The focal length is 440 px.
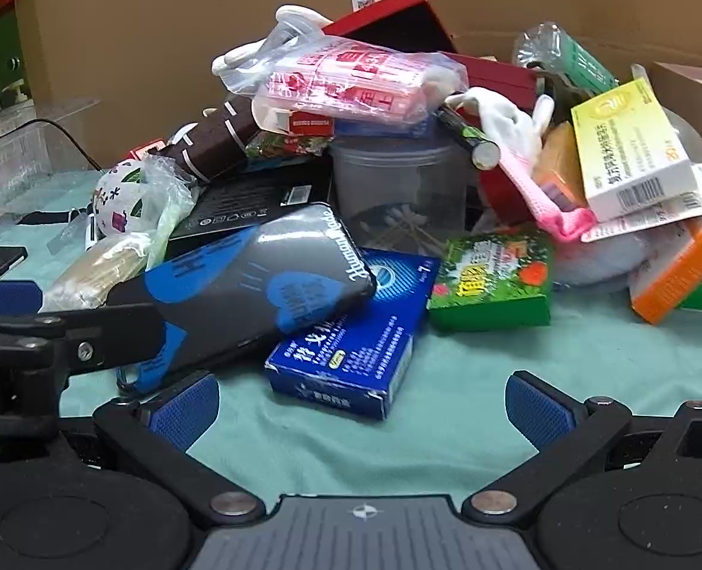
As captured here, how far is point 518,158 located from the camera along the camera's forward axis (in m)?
0.228

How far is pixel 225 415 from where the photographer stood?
191mm

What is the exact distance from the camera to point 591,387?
0.180m

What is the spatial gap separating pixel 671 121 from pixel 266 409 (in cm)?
32.5

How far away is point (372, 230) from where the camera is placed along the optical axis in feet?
0.920

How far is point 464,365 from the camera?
204 mm

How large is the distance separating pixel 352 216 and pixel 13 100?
0.828 meters

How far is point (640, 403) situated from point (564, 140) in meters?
0.185

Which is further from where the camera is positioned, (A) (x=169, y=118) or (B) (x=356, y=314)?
(A) (x=169, y=118)

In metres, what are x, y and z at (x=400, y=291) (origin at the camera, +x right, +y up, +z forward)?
(0.026, -0.003, 0.230)

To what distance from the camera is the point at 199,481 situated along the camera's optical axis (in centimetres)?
6.3

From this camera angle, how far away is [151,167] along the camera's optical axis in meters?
0.299

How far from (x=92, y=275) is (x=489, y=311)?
242mm

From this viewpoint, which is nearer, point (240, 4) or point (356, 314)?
point (356, 314)

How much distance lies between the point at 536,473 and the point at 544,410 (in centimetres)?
4.4

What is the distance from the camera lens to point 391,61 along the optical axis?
218 mm

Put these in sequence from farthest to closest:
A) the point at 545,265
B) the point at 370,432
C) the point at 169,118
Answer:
the point at 169,118, the point at 545,265, the point at 370,432

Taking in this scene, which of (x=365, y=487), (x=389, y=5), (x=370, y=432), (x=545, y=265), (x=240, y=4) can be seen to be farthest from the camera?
(x=240, y=4)

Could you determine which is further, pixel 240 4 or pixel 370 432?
pixel 240 4

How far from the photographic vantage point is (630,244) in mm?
210

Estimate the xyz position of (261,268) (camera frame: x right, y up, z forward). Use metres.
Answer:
(-0.045, 0.008, 0.219)

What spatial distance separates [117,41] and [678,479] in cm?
67.0

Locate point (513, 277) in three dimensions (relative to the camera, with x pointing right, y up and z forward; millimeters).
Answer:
(81, 4, 210)
